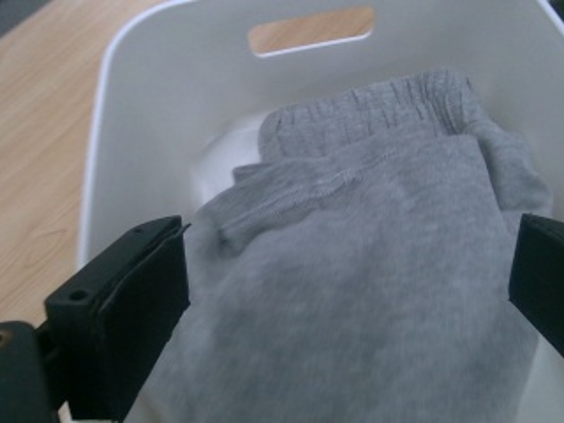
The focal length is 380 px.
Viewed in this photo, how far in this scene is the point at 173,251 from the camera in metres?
0.088

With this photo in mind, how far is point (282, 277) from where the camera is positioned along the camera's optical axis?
193mm

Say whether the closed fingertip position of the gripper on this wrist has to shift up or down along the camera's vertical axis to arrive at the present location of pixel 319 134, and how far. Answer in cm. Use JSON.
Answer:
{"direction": "up", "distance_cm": 5.5}

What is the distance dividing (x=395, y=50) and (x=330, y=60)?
0.040m

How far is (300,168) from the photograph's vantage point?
222mm

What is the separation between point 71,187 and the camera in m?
0.266

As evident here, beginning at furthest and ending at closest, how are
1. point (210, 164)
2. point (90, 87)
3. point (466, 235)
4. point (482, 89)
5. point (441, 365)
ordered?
point (90, 87) > point (210, 164) > point (482, 89) > point (466, 235) > point (441, 365)

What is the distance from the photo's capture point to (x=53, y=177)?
0.891 ft

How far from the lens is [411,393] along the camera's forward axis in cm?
16.4

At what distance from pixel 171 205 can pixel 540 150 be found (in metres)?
0.204

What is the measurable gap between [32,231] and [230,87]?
15.8 centimetres

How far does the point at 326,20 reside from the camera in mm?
304

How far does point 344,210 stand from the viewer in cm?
20.9

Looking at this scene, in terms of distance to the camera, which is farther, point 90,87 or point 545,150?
point 90,87

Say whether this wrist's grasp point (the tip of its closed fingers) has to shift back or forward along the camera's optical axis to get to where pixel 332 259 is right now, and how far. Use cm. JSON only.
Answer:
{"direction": "forward", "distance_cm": 8.3}

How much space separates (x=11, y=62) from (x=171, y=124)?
0.618 ft

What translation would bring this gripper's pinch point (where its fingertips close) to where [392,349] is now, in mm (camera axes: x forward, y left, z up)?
(59, -33, -56)

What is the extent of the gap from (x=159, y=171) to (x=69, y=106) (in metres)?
0.129

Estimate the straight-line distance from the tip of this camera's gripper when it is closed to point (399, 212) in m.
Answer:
0.099

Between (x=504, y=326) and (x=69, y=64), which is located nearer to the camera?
(x=504, y=326)

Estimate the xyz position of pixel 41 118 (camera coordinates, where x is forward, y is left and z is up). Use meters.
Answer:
(0.295, 0.178, 0.069)

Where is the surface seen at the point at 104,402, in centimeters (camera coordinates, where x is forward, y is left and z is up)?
(6.6, 3.0, -3.2)

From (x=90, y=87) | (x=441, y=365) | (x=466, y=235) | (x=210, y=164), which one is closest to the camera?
(x=441, y=365)

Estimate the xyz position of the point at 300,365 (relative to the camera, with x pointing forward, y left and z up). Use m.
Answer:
(0.176, -0.009, -0.071)

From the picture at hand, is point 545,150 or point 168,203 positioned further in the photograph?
point 168,203

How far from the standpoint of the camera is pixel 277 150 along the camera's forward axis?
0.235m
